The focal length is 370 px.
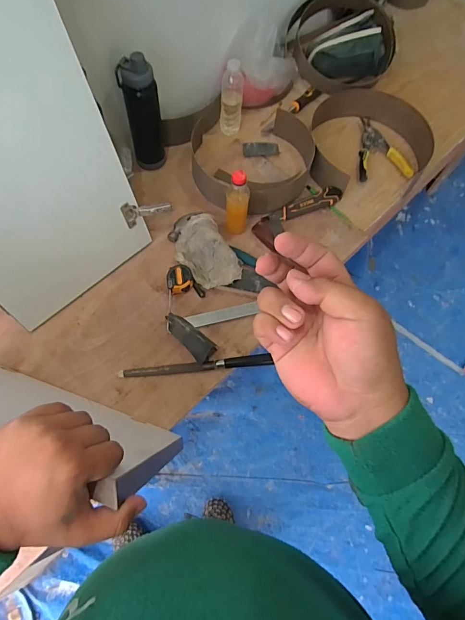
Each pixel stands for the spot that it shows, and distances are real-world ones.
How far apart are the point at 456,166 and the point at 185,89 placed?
1.47m

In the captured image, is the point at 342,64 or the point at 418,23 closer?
the point at 342,64

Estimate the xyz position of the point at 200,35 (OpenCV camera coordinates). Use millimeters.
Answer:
(-79, -664, 933)

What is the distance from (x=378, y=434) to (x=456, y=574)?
0.374 ft

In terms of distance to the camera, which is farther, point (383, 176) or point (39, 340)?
point (383, 176)

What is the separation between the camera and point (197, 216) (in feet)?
2.92

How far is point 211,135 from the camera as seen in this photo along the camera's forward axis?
1.05m

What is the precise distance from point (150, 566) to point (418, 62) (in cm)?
152.8

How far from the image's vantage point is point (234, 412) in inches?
52.94

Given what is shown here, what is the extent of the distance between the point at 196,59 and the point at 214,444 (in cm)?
115.4

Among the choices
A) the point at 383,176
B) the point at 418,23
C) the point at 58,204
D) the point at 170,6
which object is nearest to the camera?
the point at 58,204

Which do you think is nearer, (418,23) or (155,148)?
(155,148)

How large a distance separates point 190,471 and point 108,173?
97.9 centimetres

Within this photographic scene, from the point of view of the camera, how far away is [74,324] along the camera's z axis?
799 mm

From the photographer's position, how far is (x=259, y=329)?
275mm

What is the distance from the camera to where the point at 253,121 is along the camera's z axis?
43.50 inches

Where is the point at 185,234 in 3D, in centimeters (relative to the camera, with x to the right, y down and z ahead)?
(-11.5, -18.1, 89.8)

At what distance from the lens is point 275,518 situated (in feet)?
3.98

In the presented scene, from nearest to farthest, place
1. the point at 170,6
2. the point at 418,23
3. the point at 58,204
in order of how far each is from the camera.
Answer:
1. the point at 58,204
2. the point at 170,6
3. the point at 418,23

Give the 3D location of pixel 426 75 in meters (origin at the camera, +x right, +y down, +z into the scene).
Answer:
(0.606, -0.733, 1.229)

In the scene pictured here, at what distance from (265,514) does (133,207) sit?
1.04 metres

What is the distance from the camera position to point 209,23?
36.42 inches

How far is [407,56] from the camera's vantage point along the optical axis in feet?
4.10
